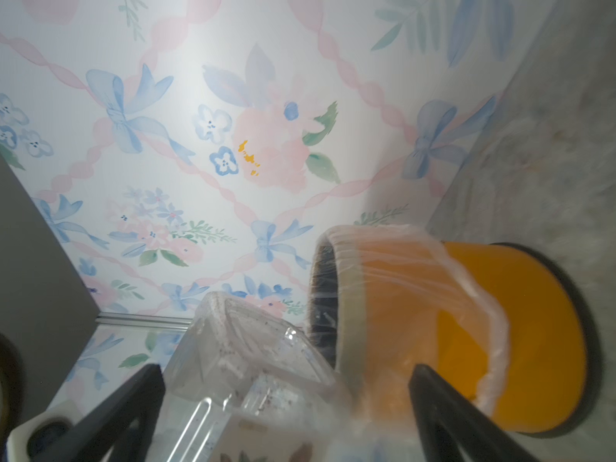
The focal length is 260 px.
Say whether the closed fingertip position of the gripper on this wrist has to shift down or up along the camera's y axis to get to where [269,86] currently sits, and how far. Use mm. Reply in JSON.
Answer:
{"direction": "up", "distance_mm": 268}

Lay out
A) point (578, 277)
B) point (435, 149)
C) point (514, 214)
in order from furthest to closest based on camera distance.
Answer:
point (435, 149) > point (514, 214) > point (578, 277)

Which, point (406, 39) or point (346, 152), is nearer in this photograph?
point (406, 39)

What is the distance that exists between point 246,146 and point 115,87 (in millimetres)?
232

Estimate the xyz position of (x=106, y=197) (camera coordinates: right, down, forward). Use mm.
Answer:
(-474, -73, 576)

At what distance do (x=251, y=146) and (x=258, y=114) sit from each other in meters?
0.061

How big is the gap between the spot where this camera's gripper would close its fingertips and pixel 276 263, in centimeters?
62.0

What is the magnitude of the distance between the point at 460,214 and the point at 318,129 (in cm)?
32.9

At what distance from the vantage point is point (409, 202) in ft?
1.832

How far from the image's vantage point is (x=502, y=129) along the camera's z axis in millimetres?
460

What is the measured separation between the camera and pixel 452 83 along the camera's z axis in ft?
1.354

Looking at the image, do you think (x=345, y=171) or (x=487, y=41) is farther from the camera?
(x=345, y=171)

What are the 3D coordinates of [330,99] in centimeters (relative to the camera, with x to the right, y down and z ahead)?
(3.4, -19.9, 42.5)

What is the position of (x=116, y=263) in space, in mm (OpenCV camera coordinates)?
(-583, 92, 743)

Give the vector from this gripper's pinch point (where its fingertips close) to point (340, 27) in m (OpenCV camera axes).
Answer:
(0.051, -0.316, 0.270)

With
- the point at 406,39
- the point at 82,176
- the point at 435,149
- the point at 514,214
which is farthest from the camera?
the point at 82,176

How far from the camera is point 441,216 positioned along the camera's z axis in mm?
602

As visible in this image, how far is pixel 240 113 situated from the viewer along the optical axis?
1.450 feet

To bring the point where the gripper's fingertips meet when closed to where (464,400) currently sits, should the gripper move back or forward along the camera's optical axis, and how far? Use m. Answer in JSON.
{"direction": "back", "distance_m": 0.018}

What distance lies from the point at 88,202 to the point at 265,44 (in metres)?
0.547

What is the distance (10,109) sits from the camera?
1.470ft

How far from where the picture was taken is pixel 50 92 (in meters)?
0.425

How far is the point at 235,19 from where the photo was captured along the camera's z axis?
0.357 metres

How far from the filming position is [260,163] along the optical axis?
0.505 m

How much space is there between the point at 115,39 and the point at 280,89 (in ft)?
0.841

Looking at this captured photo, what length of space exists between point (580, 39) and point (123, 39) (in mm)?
623

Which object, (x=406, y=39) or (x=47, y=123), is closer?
(x=406, y=39)
